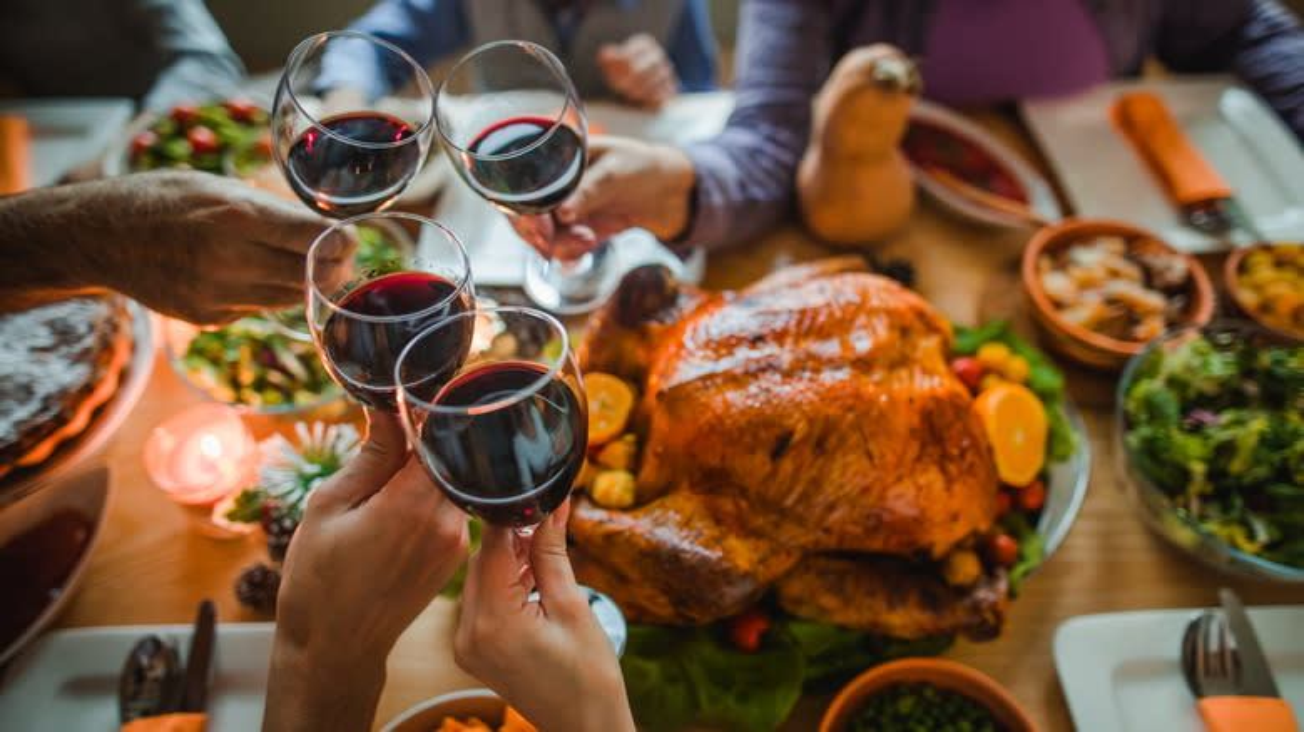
Q1. How much further from the camera does the ceramic bowl located at (x=1082, y=336) appear to be than the roasted turkey located at (x=791, y=455)?
A1. roughly 11.0 cm

Q2. Need to know the nearer one: the surface at (x=303, y=589) or the butternut squash located at (x=860, y=149).
A2. the surface at (x=303, y=589)

Q3. Given the glass bowl of wine glass located at (x=497, y=413) and the surface at (x=94, y=117), return the one closer to the camera.
A3. the glass bowl of wine glass located at (x=497, y=413)

Q4. I want to know how far the surface at (x=94, y=117) is from the roasted turkey located at (x=791, y=455).
A4. roughly 76.0 cm

